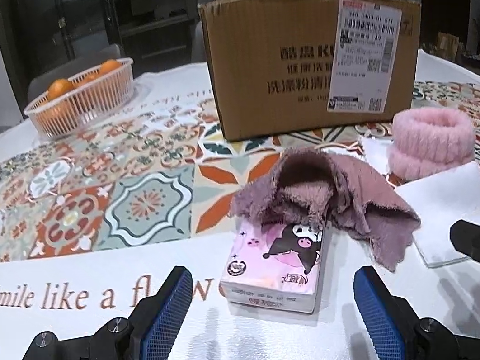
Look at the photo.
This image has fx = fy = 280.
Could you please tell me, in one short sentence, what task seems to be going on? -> The gripper seems to be reaching for a cloth and a small pink pack on a table.
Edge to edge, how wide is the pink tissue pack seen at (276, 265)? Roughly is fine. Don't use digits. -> Five centimetres.
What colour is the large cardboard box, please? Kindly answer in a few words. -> Brown
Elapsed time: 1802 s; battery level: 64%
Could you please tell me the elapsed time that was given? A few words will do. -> 1802 s
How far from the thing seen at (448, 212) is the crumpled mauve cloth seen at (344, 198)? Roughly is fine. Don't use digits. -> Nine centimetres.
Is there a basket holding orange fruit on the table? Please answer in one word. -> Yes
